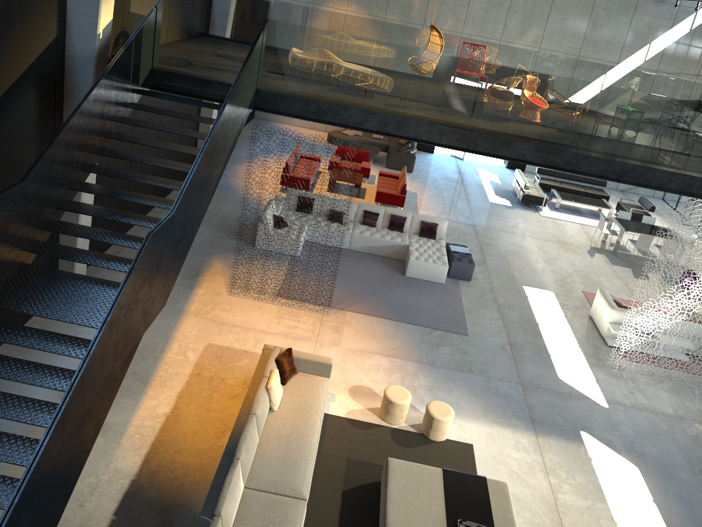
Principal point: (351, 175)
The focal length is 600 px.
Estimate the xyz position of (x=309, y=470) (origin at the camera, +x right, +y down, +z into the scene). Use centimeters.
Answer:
(-48, 344, 702)

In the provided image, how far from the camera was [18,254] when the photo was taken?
6.92 metres

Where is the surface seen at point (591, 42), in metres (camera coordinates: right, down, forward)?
(8.49, -4.69, 21.20)

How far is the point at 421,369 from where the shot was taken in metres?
9.88

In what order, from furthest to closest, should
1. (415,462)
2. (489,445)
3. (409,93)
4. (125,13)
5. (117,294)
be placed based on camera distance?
(125,13) → (409,93) → (489,445) → (415,462) → (117,294)

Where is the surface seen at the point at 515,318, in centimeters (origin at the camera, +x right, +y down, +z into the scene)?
(330, 287, 1205)

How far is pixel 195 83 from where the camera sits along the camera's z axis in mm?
9862

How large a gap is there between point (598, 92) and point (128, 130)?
16202mm

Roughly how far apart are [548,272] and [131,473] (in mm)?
10487

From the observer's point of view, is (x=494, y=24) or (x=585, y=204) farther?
(x=494, y=24)

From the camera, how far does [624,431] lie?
9315 mm

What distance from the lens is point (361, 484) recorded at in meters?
7.42

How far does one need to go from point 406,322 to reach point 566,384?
2911mm

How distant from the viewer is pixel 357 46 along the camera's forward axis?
27.5 metres

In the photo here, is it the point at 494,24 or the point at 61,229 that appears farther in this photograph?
the point at 494,24

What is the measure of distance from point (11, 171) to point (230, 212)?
6668 mm

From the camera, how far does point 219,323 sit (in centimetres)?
1006

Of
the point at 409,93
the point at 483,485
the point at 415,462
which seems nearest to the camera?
the point at 483,485

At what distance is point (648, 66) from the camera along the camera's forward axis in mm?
21287

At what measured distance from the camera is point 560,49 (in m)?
21.4

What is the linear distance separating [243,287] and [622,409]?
6837mm

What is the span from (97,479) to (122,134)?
180 inches

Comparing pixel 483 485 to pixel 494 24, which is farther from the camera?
pixel 494 24
